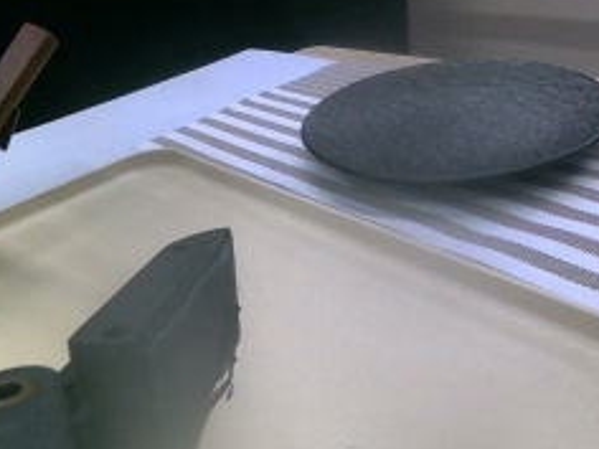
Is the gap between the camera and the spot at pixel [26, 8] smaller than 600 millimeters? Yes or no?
No
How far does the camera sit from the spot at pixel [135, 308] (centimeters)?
About 7.4 centimeters
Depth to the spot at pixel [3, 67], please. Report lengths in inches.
About 11.3 inches
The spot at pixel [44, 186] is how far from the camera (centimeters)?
About 44.3 centimeters
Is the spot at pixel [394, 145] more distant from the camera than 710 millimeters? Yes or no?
No
